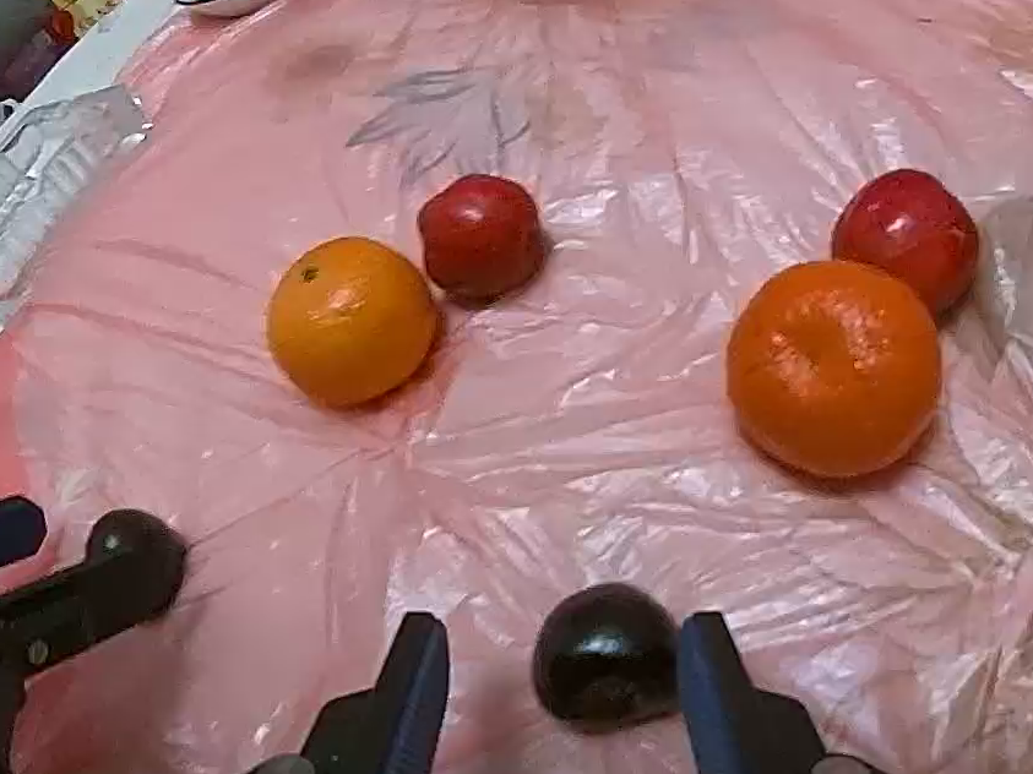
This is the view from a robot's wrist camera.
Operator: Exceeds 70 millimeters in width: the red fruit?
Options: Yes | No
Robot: No
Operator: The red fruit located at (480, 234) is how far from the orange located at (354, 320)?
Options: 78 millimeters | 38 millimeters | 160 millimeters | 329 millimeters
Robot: 38 millimeters
